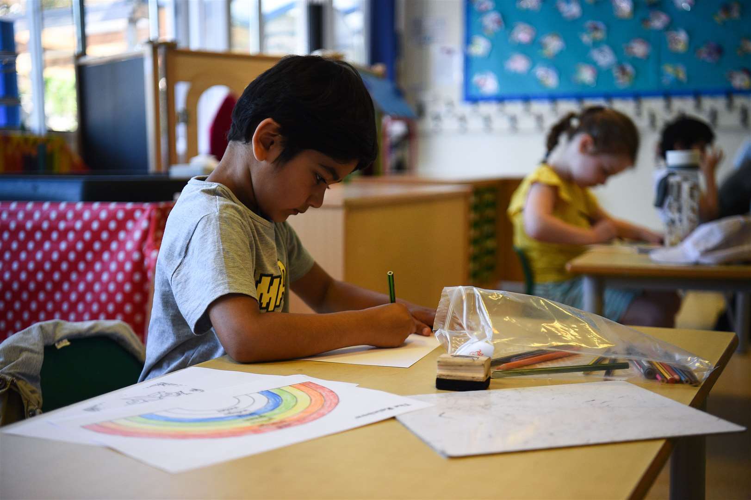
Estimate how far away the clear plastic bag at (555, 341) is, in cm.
88.3
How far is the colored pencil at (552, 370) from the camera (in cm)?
80.2
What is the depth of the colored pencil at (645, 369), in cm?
78.8
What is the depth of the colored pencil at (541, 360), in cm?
83.2
